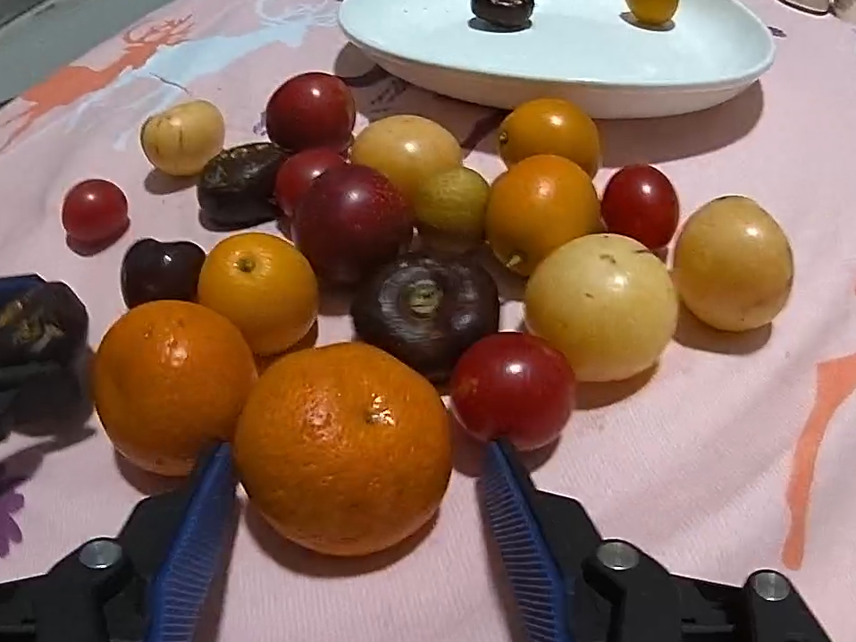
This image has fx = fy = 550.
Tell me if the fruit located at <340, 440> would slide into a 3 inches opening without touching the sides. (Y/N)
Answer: Y
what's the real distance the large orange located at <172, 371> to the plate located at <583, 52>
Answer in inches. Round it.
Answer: 11
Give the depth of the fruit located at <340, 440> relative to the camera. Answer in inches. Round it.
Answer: 4
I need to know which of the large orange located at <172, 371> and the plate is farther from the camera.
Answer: plate
